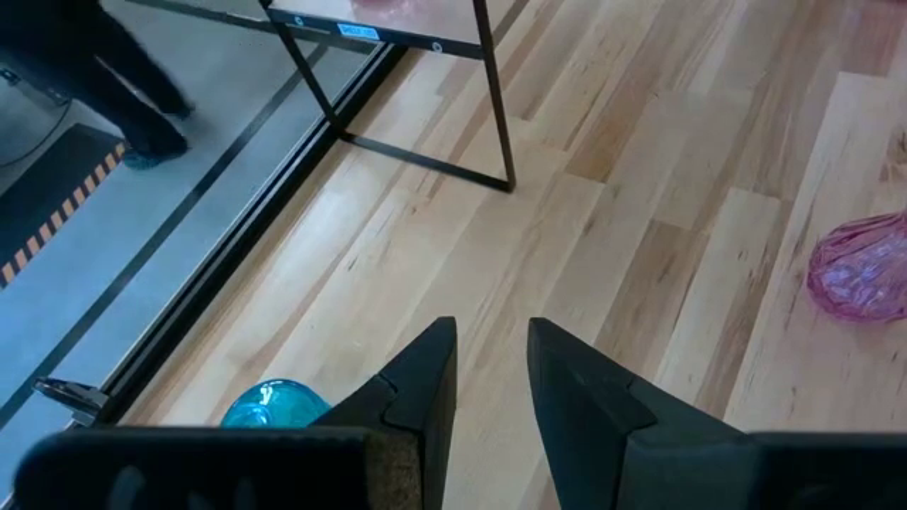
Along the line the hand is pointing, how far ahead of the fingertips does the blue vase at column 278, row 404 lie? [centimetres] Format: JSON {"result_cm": 12.2}
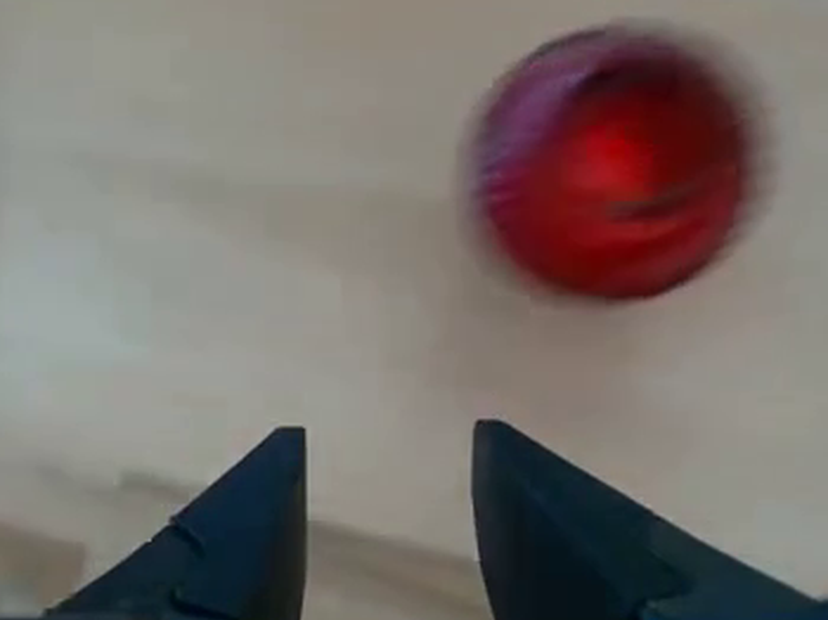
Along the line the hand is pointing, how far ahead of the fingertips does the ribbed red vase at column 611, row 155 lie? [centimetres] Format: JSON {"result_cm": 6.0}
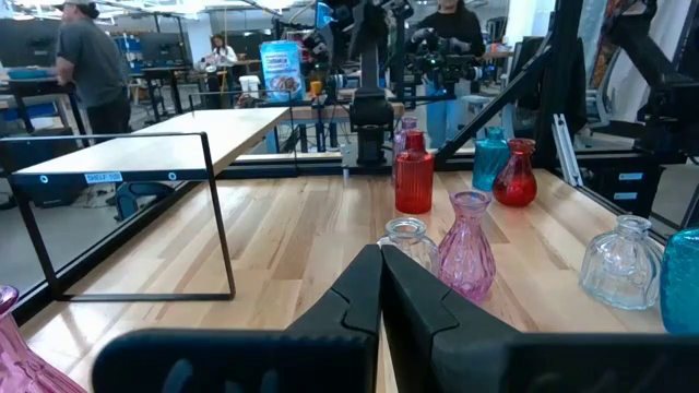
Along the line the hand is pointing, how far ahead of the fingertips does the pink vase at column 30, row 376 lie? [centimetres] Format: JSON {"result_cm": 3.6}
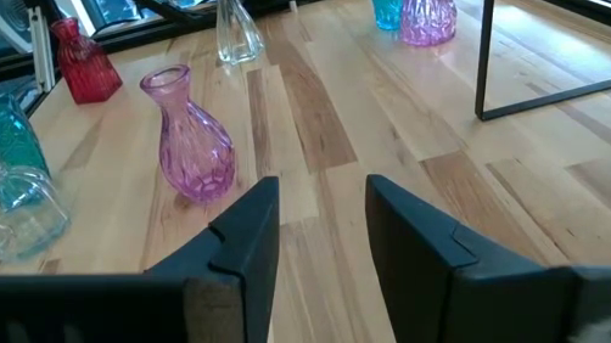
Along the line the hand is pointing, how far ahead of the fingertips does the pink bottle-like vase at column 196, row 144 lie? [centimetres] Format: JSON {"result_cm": 18.4}
